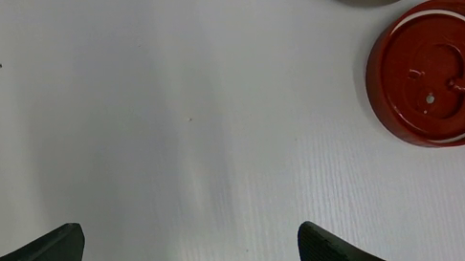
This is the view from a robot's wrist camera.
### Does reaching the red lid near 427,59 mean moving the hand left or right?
Right

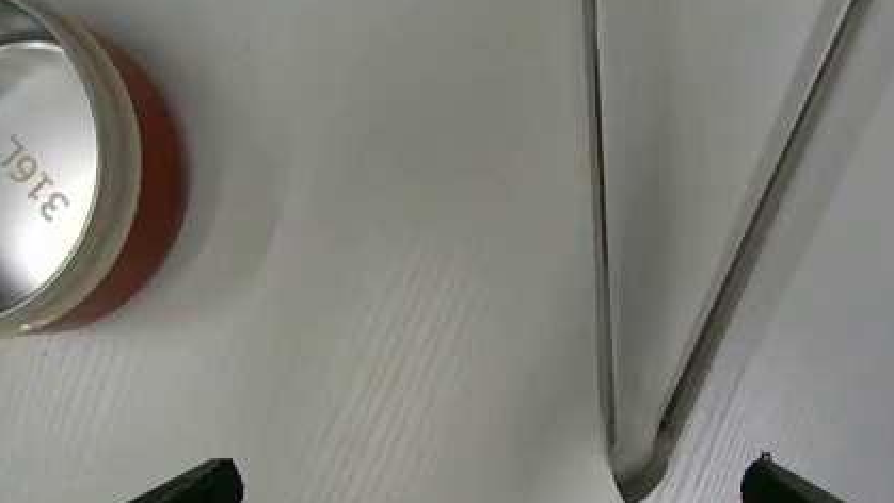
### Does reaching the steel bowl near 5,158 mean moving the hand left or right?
Left

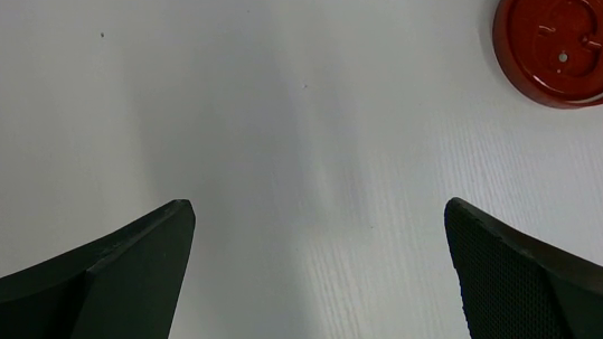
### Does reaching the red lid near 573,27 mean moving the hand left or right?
Right

